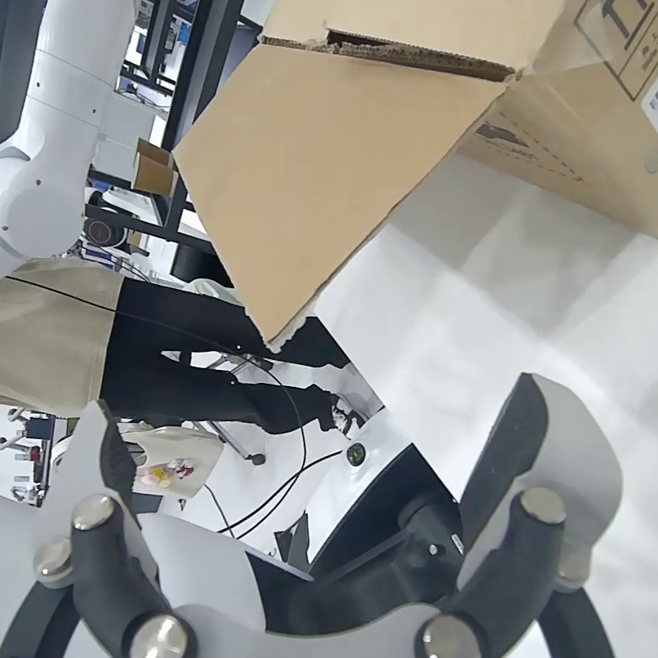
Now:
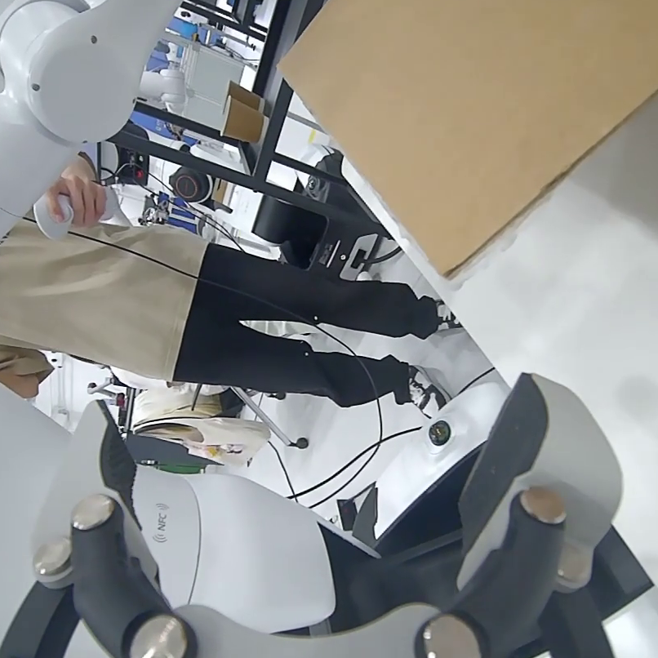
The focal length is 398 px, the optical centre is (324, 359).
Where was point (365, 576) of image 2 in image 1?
[300, 599]
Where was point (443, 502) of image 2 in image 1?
[365, 519]
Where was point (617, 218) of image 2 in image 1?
[452, 267]
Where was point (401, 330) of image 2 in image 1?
[320, 360]
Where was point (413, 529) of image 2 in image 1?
[341, 549]
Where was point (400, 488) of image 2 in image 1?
[328, 511]
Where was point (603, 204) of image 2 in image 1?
[442, 256]
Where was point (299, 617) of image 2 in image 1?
hidden
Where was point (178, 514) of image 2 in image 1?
hidden
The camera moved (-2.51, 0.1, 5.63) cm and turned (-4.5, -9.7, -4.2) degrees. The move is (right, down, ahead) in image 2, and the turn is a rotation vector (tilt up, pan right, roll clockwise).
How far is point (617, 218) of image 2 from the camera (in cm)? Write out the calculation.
Match in image 1: (452, 267)
Lens distortion: too large to triangulate
Depth by eye ~ 25.7 cm
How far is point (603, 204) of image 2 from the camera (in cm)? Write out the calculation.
Match in image 1: (442, 256)
Lens distortion: too large to triangulate
Depth by eye ~ 26.6 cm
